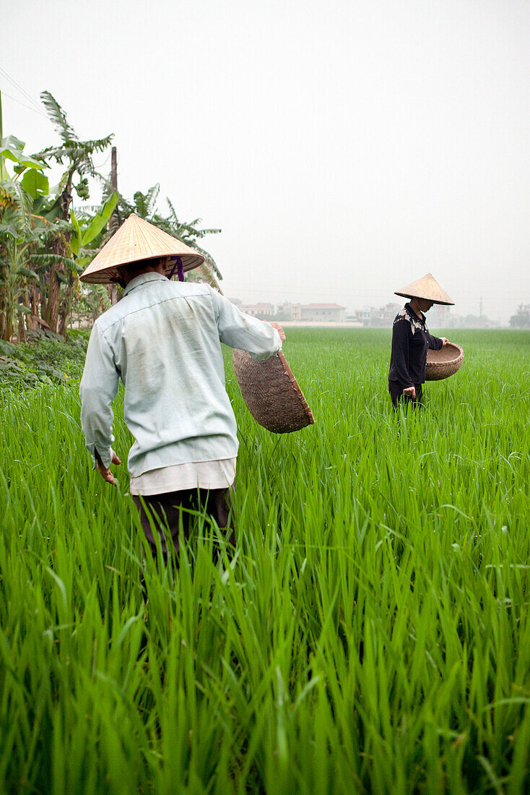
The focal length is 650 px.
Query: The conical straw hat at 138,248 or the spot at 264,378: which one is nearer the camera? Reply in plain English.
Result: Between the conical straw hat at 138,248 and the spot at 264,378, the one closer to the camera is the conical straw hat at 138,248.
Query: what is distance of the dark trousers at 175,514 to the camera
Measure in centimetres. Reply in plain English.
Result: From the viewpoint of this photo, the dark trousers at 175,514 is 218 cm away.
Query: I want to know how far the woven bamboo basket at 271,392 is from the conical straw hat at 138,248. Measure in centimetres. Reply in plain English.
Result: A string stretched from the woven bamboo basket at 271,392 to the conical straw hat at 138,248 would measure 74 cm.
Query: Which is closer to the camera if you compare the rice farmer in light blue shirt at 165,380 and the woven bamboo basket at 271,392? Reply in plain English.
Result: Of the rice farmer in light blue shirt at 165,380 and the woven bamboo basket at 271,392, the camera is closer to the rice farmer in light blue shirt.
